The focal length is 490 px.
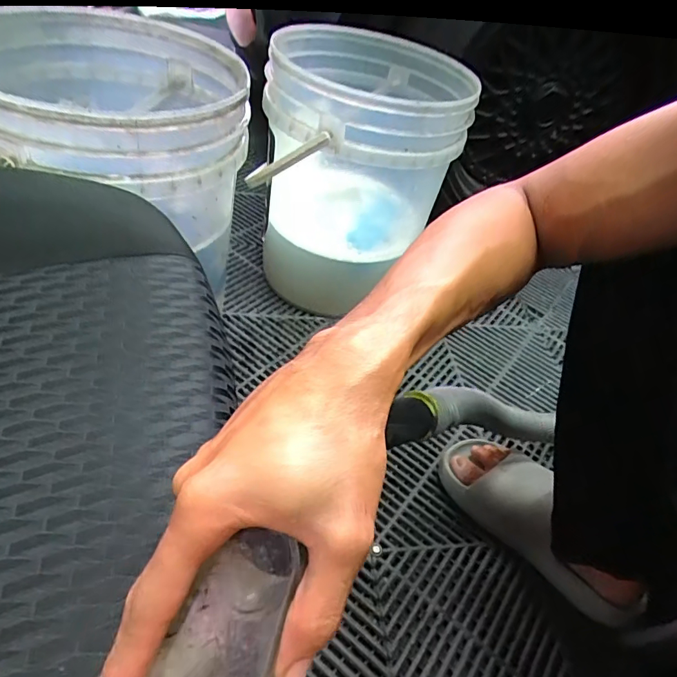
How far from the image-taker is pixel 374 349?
235mm

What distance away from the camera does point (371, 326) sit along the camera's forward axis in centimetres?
24.7

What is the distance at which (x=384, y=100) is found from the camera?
0.578 metres

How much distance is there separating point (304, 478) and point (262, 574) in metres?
0.062

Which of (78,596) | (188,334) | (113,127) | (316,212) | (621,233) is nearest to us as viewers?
(78,596)

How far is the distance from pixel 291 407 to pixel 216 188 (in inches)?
15.65

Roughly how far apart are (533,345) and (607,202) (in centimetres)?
66.0

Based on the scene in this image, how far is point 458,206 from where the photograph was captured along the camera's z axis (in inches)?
14.51

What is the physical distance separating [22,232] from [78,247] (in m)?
0.040

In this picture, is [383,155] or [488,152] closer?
[383,155]

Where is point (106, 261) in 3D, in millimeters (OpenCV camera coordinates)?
(-188, -62, 396)

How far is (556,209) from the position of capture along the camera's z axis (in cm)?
34.2

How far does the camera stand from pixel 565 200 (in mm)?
334

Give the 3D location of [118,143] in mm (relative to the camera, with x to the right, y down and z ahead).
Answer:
(-196, -174, 438)

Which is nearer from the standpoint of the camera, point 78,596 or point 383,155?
point 78,596

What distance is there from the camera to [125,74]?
2.081ft

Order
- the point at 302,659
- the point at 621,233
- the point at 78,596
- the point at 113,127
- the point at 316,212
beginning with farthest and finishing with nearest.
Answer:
the point at 316,212 > the point at 113,127 > the point at 621,233 > the point at 78,596 > the point at 302,659

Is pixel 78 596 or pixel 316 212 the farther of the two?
pixel 316 212

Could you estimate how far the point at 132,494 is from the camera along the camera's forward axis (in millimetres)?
278

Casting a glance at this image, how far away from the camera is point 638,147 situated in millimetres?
295

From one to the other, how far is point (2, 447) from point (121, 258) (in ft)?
0.577

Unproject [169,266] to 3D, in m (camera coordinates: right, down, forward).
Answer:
(-0.141, -0.060, 0.407)
